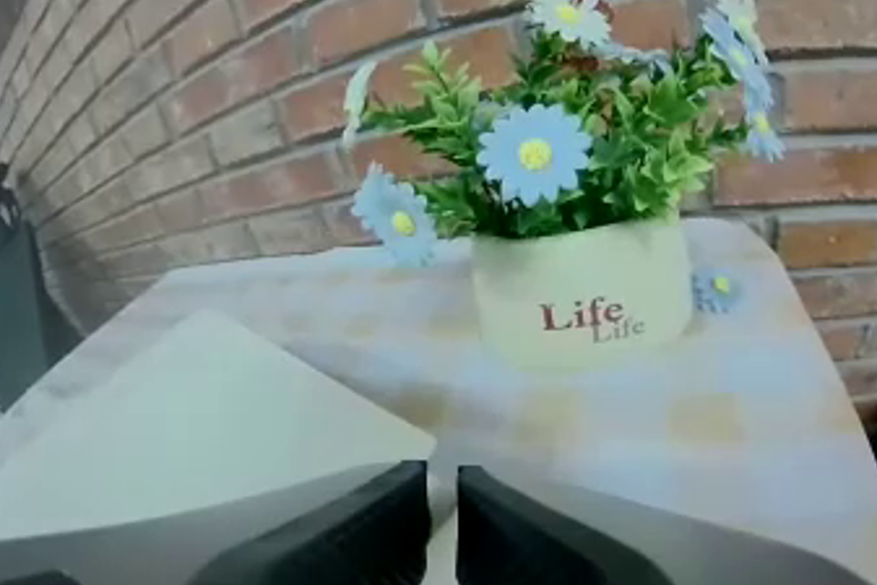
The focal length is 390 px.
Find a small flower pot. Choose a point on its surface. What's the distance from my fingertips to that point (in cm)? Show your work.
Where the fingertips would meet: at (428, 452), depth ≈ 10.7 cm
Small flower pot: at (581, 292), depth ≈ 17.6 cm
Ahead = object depth - fingertip depth = 17.6 - 10.7 = 6.9 cm
Right of the fingertips ≈ 6.7 cm
Down from the fingertips ≈ -4.2 cm
Distance = √(ahead² + right² + down²) = √(6.9² + 6.7² + (-4.2)²) = 10.5 cm
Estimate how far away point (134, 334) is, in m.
0.426
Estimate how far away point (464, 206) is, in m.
0.173
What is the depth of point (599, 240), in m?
0.167
